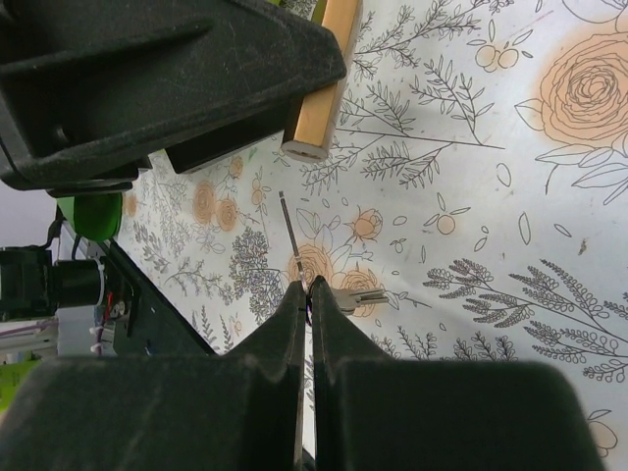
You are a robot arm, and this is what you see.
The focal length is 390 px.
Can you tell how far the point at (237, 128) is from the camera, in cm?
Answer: Roughly 16.5cm.
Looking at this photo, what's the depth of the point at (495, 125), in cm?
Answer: Looks like 16.7cm.
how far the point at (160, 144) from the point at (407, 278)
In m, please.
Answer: It's about 0.139m.
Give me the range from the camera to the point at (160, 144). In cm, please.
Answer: The point at (160, 144) sits about 9.8cm away.
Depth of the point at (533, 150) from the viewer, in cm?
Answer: 15.6cm from the camera.
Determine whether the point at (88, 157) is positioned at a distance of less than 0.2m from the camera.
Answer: Yes.
